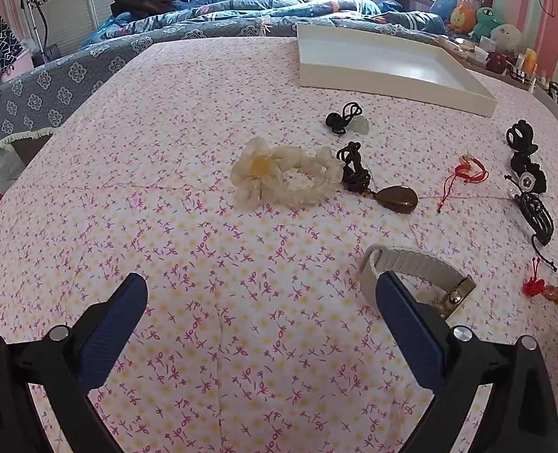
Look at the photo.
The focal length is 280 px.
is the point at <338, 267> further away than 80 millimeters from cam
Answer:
Yep
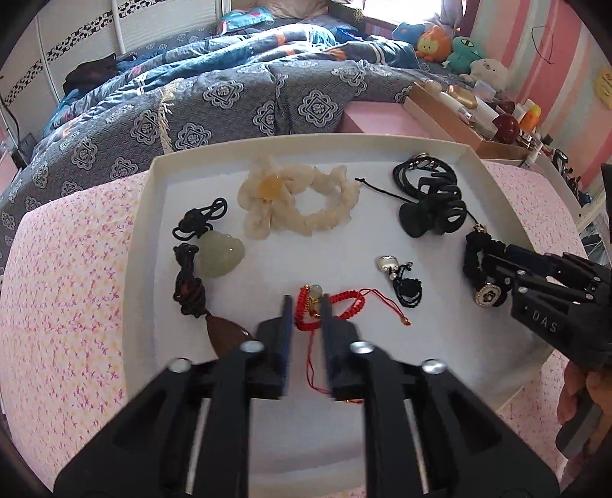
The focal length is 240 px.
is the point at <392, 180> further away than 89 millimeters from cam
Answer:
Yep
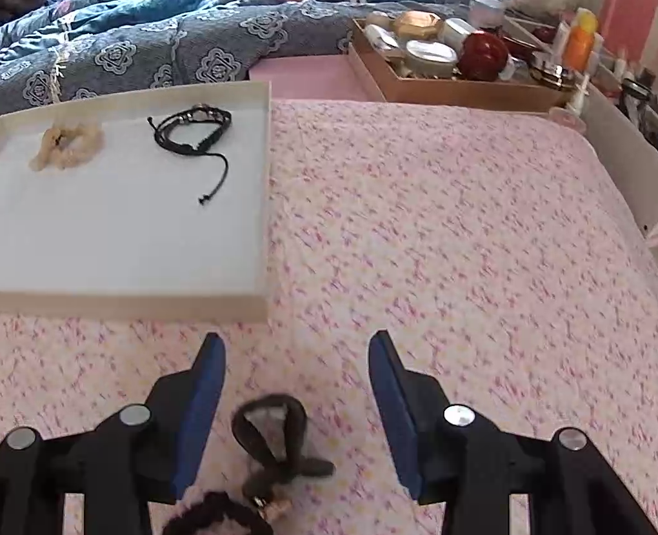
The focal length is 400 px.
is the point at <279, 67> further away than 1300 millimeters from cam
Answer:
Nope
